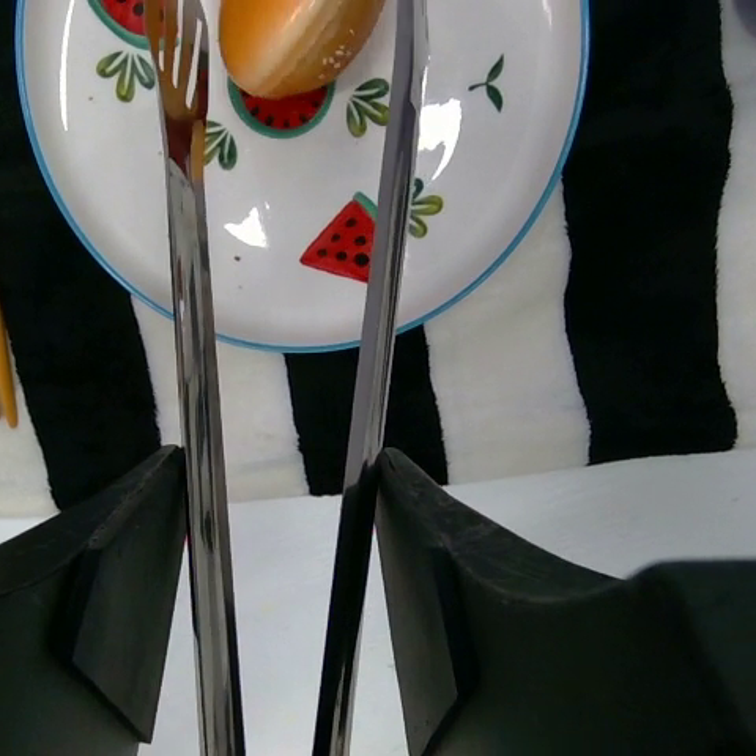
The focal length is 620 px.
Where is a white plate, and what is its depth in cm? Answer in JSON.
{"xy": [496, 137], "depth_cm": 23.0}
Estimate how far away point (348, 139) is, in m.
0.236
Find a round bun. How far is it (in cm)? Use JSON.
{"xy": [287, 48], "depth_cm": 19.9}
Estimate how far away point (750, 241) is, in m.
0.238
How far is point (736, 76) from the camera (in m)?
0.220
